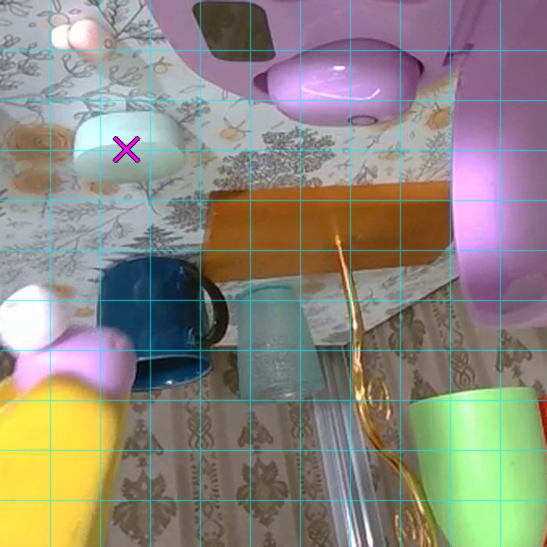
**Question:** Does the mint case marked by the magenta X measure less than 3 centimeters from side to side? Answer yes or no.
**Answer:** no

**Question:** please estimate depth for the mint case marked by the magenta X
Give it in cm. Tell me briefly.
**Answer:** About 33.1 centimeters.

